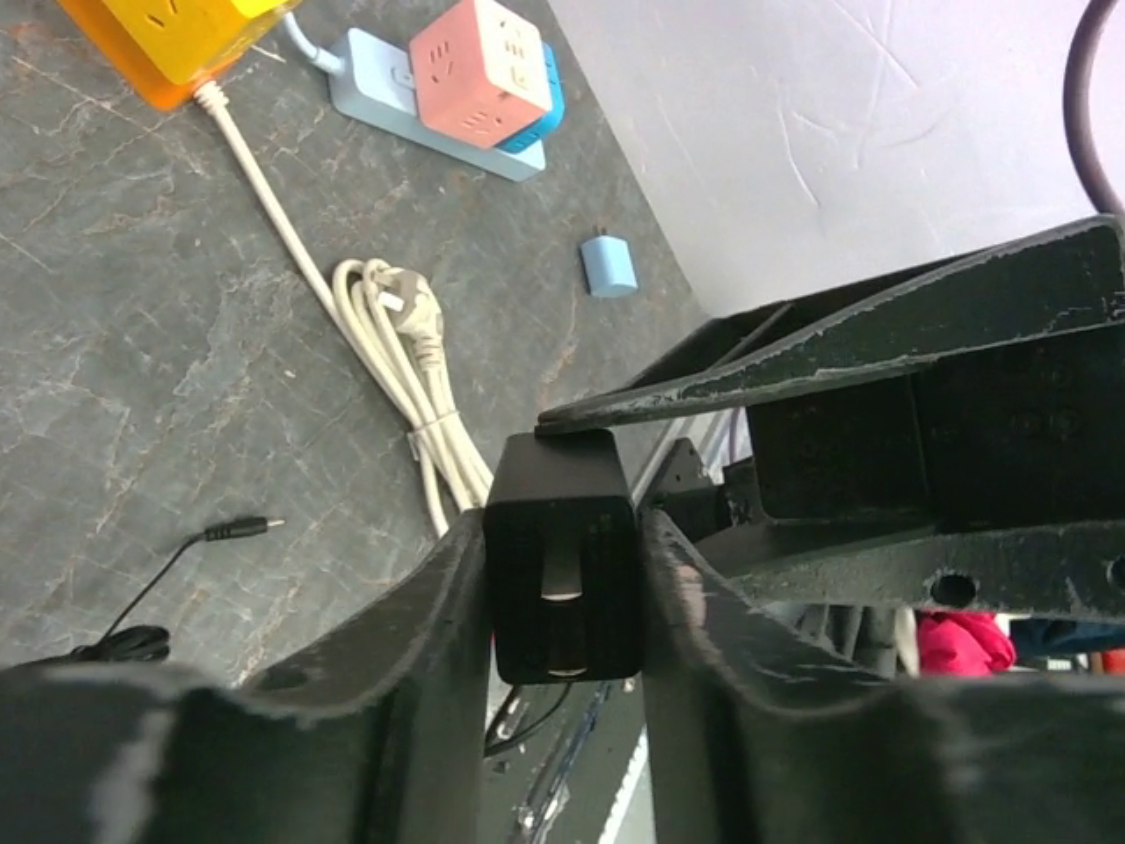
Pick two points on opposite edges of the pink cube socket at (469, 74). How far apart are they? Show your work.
Actual size: about 8.0 cm
Endpoints: (415, 83), (543, 62)
Apparent size = sqrt((543 - 415)^2 + (83 - 62)^2) = 130 px
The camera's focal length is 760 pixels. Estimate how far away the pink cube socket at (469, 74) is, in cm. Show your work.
Depth = focal length * actual size / apparent size = 760 * 8.0 / 130 = 46.8 cm
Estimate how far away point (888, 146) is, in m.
0.68
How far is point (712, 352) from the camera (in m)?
0.21
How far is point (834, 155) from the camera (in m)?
0.70
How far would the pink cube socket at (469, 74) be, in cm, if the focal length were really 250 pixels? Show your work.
Depth = focal length * actual size / apparent size = 250 * 8.0 / 130 = 15.4 cm
